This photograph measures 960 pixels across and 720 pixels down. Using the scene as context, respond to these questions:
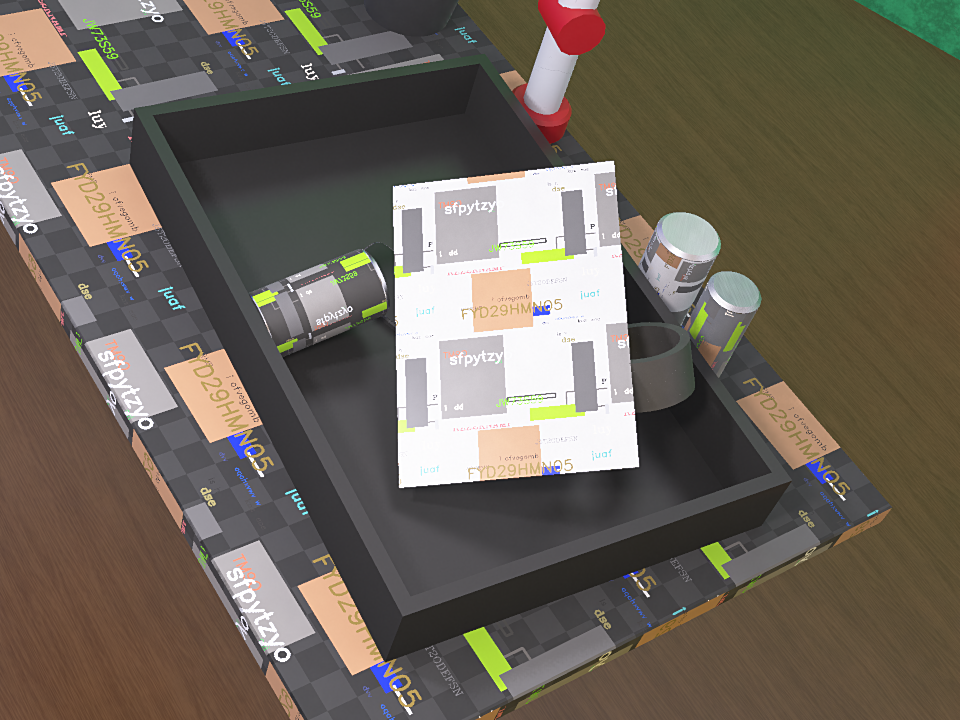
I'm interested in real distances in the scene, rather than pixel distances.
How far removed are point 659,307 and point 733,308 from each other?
8.6cm

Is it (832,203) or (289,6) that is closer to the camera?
(289,6)

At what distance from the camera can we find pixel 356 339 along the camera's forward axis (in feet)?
4.693

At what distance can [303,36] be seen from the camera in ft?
5.597

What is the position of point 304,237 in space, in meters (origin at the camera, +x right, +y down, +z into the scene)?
(-0.176, -0.123, 1.500)

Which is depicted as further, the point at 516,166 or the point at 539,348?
the point at 516,166

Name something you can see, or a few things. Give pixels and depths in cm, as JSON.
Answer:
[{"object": "can", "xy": [722, 317], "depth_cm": 140.1}]

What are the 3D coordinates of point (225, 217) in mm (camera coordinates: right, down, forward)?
(-254, -142, 1492)

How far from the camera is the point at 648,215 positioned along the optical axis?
10.076 feet

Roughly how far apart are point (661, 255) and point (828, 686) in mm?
1231

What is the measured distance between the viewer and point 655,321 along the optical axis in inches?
57.26

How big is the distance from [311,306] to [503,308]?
0.569 feet

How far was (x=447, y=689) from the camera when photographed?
3.996 ft

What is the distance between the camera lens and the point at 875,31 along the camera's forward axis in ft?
12.191

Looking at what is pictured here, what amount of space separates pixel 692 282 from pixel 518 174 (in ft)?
0.689

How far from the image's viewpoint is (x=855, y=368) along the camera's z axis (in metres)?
2.927

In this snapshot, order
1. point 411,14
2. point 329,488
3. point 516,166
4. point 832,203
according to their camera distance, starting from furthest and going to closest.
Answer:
point 832,203 > point 411,14 > point 516,166 > point 329,488

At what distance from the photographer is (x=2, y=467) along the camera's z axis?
2.330 m
